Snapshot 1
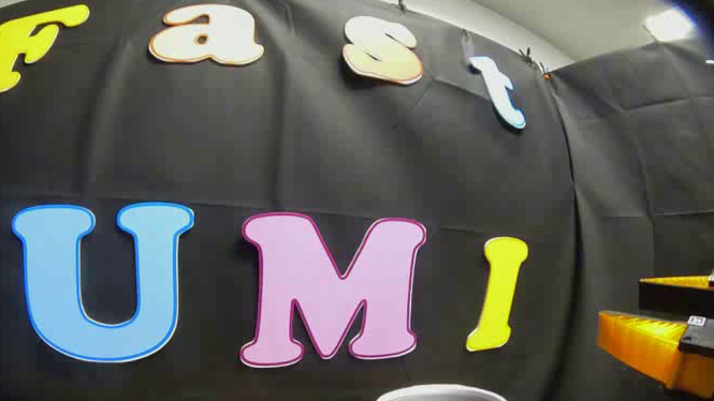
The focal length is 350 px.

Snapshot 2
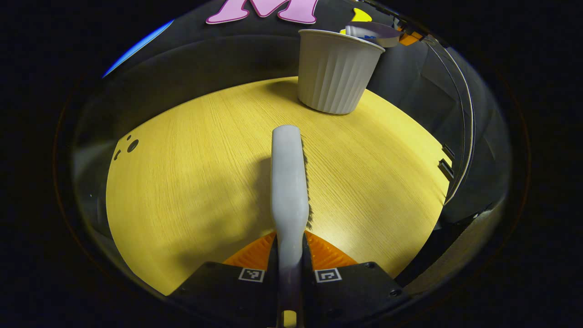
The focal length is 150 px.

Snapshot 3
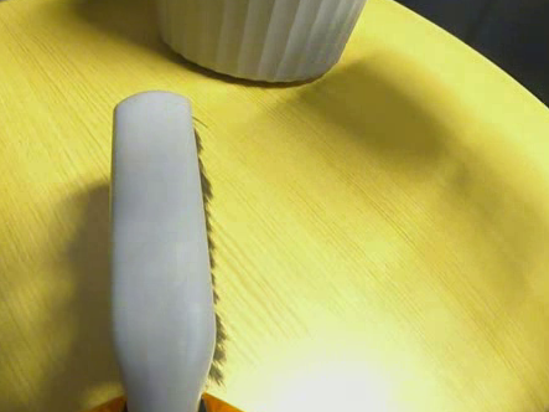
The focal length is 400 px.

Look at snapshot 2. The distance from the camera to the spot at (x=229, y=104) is 29.4 cm.
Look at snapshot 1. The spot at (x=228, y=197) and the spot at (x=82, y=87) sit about 36.1 cm from each other.
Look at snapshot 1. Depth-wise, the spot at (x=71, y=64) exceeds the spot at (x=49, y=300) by 7.0 cm.
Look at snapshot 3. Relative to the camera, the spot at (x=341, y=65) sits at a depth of 34.0 cm.
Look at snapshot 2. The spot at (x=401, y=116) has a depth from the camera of 38.4 cm.
